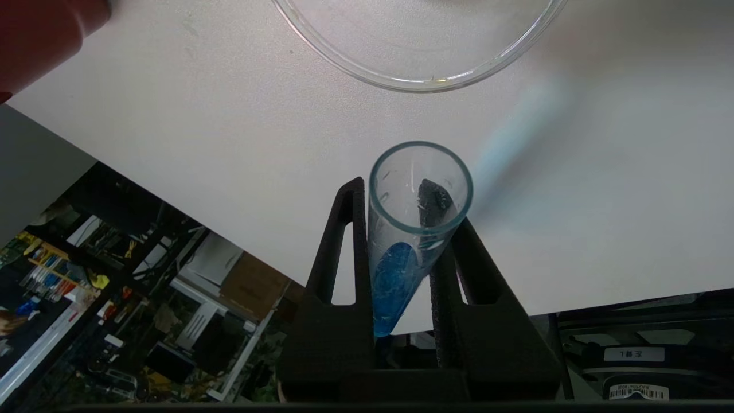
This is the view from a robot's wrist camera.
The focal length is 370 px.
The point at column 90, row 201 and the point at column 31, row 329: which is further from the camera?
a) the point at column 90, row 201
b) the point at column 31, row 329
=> b)
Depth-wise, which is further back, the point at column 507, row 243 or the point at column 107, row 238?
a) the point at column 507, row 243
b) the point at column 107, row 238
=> b)
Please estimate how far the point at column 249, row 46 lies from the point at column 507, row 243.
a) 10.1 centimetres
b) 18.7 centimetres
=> b)
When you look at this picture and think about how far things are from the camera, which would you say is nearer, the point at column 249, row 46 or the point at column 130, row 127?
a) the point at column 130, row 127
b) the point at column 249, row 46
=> b)
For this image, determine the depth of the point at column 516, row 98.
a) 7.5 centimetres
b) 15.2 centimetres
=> b)
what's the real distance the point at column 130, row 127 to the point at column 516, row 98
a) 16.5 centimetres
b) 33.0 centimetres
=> b)
